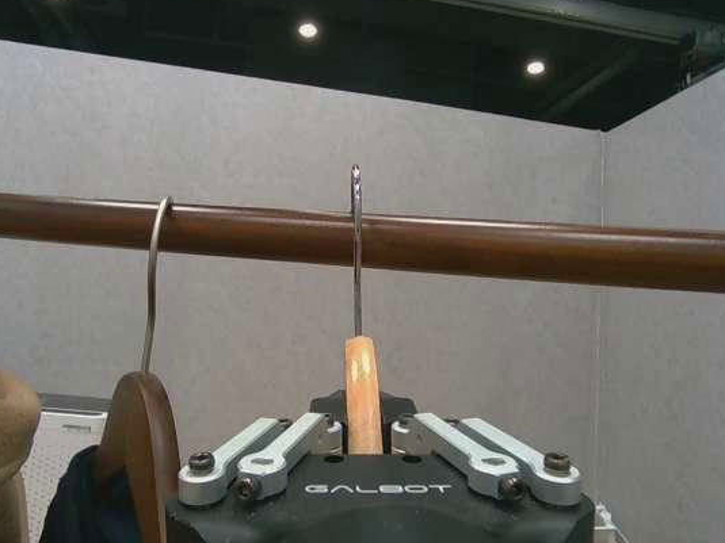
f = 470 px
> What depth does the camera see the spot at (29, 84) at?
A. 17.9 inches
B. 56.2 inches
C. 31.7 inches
C. 31.7 inches
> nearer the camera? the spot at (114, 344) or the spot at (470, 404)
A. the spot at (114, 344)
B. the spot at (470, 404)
A. the spot at (114, 344)
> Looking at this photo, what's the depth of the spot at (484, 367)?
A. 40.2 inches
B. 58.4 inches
A. 40.2 inches
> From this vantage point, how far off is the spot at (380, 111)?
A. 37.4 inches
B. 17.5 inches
A. 37.4 inches
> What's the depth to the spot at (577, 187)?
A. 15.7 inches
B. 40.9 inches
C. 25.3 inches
B. 40.9 inches
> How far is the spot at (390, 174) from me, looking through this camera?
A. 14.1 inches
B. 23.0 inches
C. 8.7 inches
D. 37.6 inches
D. 37.6 inches
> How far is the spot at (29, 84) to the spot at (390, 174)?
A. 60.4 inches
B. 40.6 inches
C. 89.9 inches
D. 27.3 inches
D. 27.3 inches
